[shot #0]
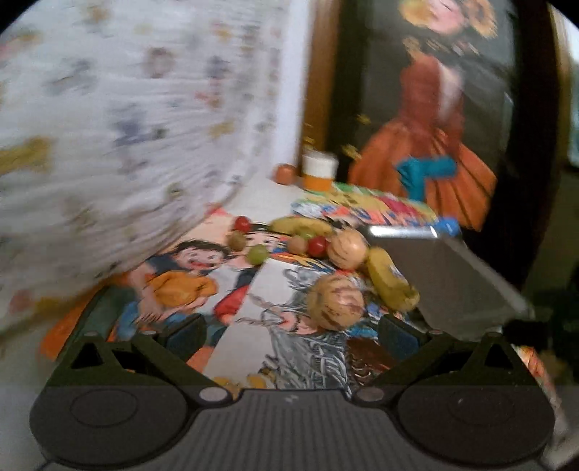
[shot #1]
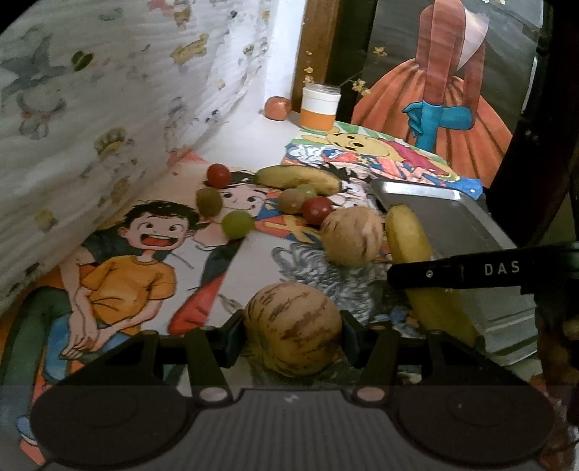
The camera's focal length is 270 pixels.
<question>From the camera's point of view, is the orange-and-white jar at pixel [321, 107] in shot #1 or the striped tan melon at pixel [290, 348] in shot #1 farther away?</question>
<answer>orange-and-white jar</answer>
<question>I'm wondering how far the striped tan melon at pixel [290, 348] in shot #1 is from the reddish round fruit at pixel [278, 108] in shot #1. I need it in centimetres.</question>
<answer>58</answer>
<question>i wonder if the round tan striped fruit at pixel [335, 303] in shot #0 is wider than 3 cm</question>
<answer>yes</answer>
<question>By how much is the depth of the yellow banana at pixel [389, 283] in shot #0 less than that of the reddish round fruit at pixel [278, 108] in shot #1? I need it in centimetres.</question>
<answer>28</answer>
